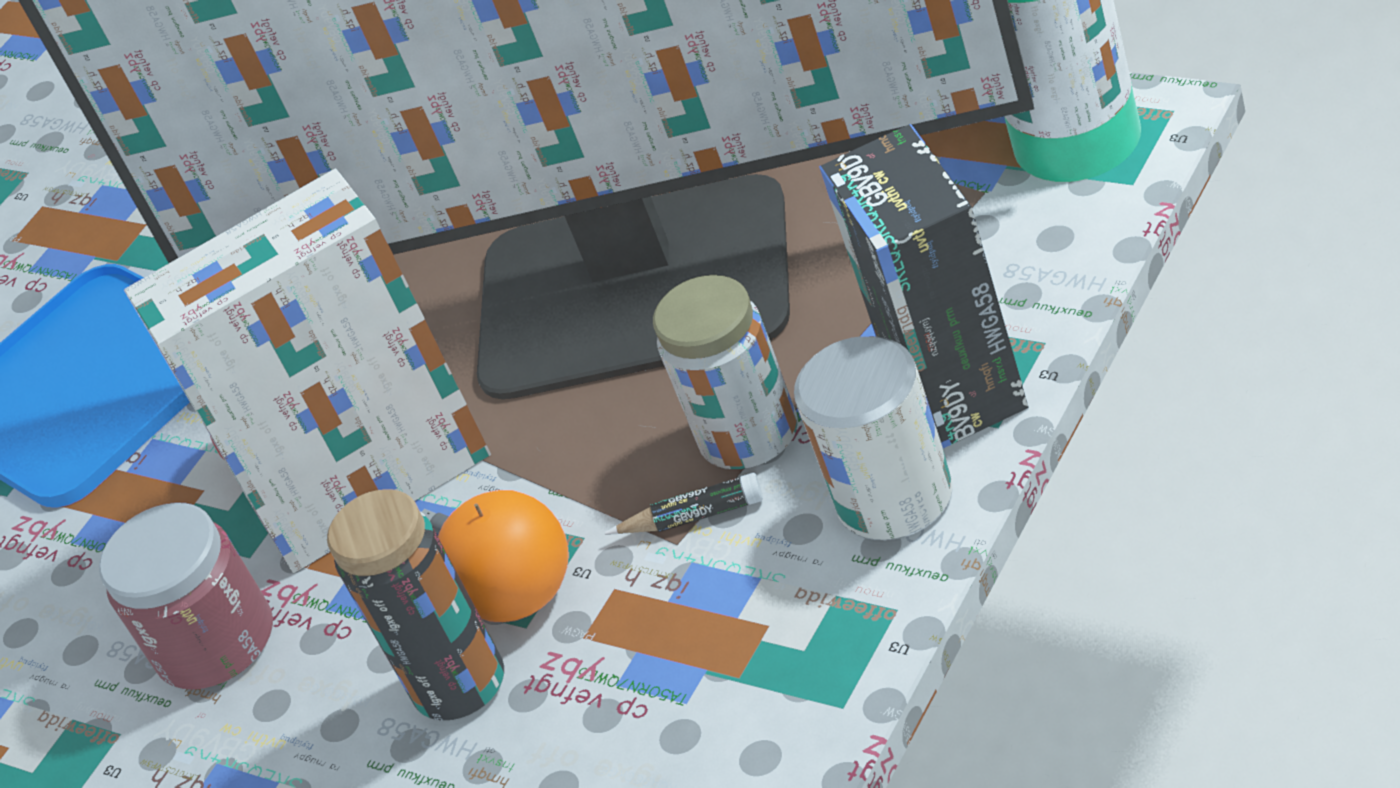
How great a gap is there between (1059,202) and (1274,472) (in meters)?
0.71

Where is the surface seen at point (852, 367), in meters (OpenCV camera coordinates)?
(0.090, -0.016, 1.598)

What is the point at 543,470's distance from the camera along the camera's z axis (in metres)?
1.77

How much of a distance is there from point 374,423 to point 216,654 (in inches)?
6.97

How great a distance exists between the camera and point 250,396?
1.68 meters

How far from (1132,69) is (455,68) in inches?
51.71

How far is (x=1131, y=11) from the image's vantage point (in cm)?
294.9

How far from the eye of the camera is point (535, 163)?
1.78 m

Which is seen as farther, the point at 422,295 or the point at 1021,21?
the point at 422,295

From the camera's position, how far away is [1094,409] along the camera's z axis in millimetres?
2552

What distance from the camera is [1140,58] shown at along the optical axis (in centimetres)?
288.9

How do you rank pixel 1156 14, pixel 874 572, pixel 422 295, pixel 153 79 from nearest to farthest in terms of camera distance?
pixel 874 572, pixel 153 79, pixel 422 295, pixel 1156 14

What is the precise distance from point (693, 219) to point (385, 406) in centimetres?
28.5

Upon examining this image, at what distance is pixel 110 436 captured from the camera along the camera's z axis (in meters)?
1.92

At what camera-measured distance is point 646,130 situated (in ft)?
5.80

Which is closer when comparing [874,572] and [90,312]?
[874,572]

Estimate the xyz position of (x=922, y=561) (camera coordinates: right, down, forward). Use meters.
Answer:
(0.134, 0.101, 1.625)
